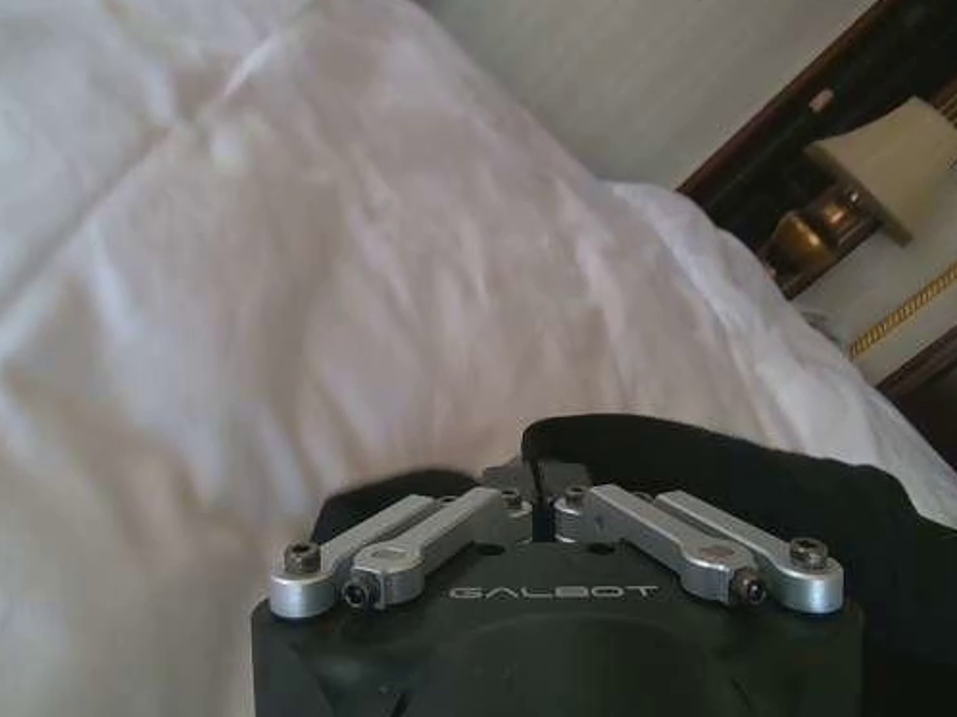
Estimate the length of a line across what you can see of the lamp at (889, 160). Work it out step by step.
Actual size ≈ 33.5 cm
Edges: (857, 194), (937, 111)
Size in pixels = √((937 − 857)² + (194 − 111)²) = 115 px
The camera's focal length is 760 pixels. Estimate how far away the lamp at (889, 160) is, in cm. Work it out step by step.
Distance from the camera = focal length × actual size ÷ size in pixels = 760 × 33.5 ÷ 115 = 221.4 cm
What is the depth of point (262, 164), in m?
0.409
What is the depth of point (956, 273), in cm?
214.4
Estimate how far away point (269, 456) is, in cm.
27.1
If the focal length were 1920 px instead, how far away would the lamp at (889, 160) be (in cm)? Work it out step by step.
Distance from the camera = focal length × actual size ÷ size in pixels = 1920 × 33.5 ÷ 115 = 559.3 cm
